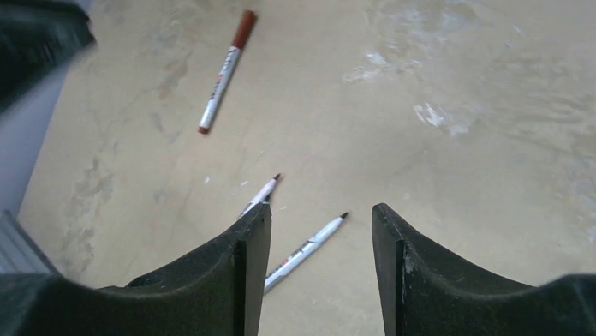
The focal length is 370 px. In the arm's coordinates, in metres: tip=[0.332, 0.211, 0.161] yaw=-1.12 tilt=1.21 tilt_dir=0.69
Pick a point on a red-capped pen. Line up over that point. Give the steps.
Red-capped pen: at (227, 70)
Where the gripper would land: (427, 234)
Error right in the image ≈ -0.200 m
Error up in the image ≈ 0.182 m
Image right, in the arm's axes = (cos(yaw), sin(yaw)) = (cos(-1.12), sin(-1.12)) = (0.436, -0.900)
Image up, in the arm's axes = (-sin(yaw), cos(yaw)) = (0.900, 0.436)
Move = error right * image right + error up * image up = -0.200 * (0.436, -0.900) + 0.182 * (0.900, 0.436) = (0.077, 0.259) m
New position = tip + move = (0.332, 0.211) + (0.077, 0.259) = (0.409, 0.470) m
Length of the move = sqrt(0.077^2 + 0.259^2) = 0.270 m
Lined up already (within 0.02 m)? 0.270 >= 0.02, so no
